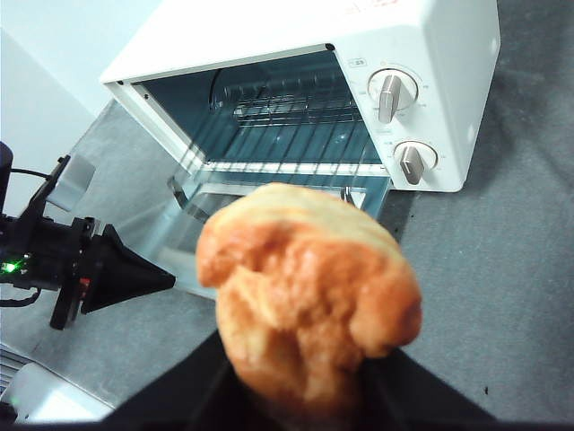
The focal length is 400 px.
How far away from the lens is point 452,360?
31.9 centimetres

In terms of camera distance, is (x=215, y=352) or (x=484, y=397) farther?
(x=484, y=397)

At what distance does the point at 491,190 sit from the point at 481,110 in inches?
3.05

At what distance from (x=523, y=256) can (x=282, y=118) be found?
347mm

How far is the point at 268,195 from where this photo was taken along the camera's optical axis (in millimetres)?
97

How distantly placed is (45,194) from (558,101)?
1.670ft

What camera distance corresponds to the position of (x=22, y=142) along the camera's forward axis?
1.199 m

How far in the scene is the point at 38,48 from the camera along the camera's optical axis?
1.158 m

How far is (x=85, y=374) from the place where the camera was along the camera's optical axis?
48.6 centimetres

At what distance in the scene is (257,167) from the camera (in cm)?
49.7

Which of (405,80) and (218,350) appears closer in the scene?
(218,350)

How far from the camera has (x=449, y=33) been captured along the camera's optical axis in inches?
11.23

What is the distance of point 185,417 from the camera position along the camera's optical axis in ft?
0.219

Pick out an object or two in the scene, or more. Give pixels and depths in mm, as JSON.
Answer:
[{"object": "oven", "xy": [430, 54], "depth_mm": 262}, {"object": "bread", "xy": [310, 296], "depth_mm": 76}, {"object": "bench", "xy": [501, 296], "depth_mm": 329}]

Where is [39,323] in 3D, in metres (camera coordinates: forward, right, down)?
(0.582, -0.364, 0.157)

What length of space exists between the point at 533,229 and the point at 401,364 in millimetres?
322

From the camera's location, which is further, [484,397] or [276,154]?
[276,154]

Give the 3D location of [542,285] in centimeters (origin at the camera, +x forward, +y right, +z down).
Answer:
(32.0, 19.5, 5.7)
